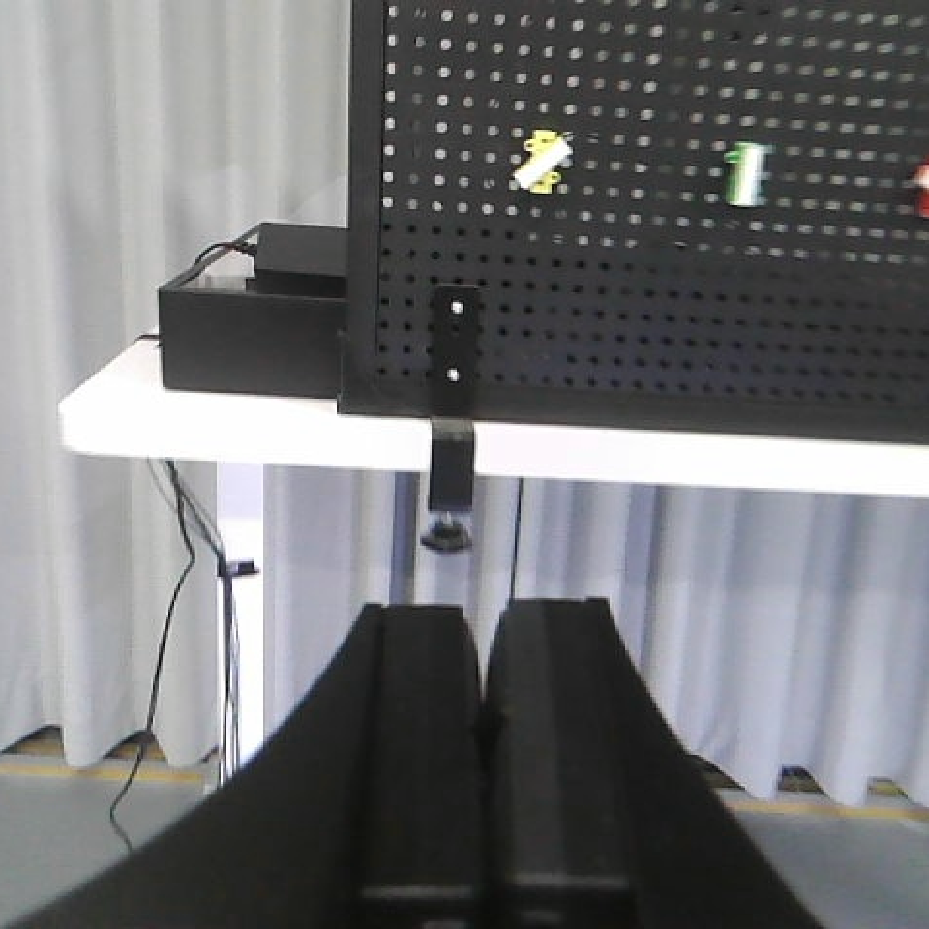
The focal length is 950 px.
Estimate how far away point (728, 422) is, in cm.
66.1
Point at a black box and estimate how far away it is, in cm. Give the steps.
Position in the image: (240, 333)
Edges: (159, 305), (344, 313)
Size in the image = sqrt((344 - 159)^2 + (313 - 305)^2) = 185 px
Real size: about 12.6 cm
Distance = focal length * real size / size in the image = 950 * 12.6 / 185 = 64.7 cm
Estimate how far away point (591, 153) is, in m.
0.600
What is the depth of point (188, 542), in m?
1.389
